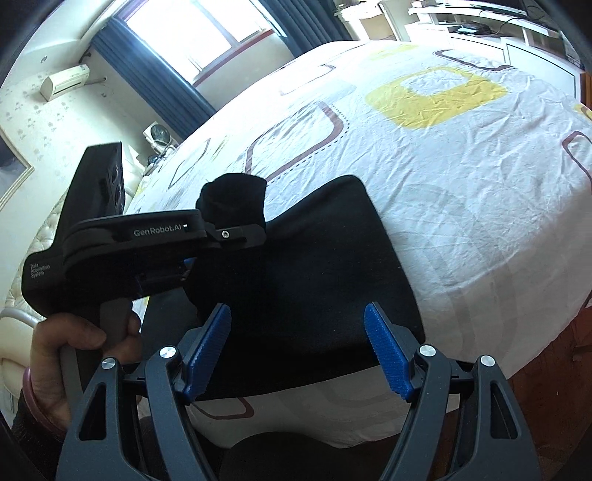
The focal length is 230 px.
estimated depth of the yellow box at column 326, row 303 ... yellow box not visible
bed sheet position in the image ... column 481, row 185
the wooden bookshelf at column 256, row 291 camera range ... no wooden bookshelf in this image
the point at column 332, row 308 distance from viewpoint ... 14.3 cm
